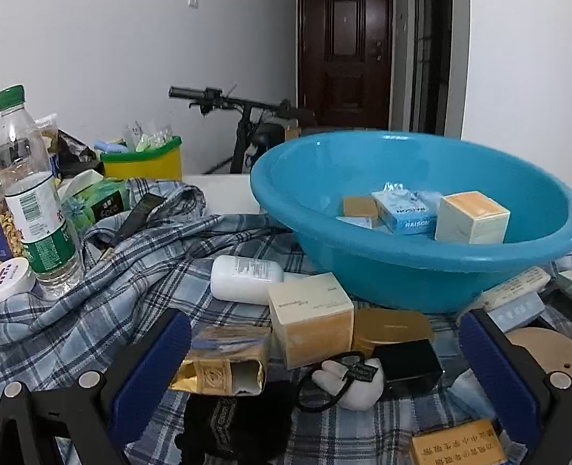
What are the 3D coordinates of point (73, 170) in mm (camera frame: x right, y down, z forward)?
(-405, -108, 505)

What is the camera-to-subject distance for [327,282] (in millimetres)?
229

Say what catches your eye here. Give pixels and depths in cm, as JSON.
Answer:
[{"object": "basin", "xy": [526, 262], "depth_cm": 15.5}]

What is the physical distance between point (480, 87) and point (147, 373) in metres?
1.712

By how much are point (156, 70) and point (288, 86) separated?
266.6 centimetres

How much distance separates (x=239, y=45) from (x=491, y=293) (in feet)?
6.632

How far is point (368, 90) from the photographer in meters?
3.806

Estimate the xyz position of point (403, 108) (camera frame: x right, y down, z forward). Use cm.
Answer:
(123.6, -133.2, 310.7)

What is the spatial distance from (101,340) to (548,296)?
0.392 metres

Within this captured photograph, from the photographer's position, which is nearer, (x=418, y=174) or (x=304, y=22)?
(x=418, y=174)

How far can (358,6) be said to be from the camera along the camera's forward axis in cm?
325.4

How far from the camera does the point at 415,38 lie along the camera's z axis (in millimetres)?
2527

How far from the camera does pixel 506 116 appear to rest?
50.90 inches

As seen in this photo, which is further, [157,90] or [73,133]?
[157,90]

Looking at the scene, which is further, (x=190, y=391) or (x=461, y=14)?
(x=461, y=14)

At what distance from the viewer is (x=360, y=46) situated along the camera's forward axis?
138.67 inches

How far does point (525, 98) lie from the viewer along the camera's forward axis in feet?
3.976

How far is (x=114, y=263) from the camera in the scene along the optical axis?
0.267 m
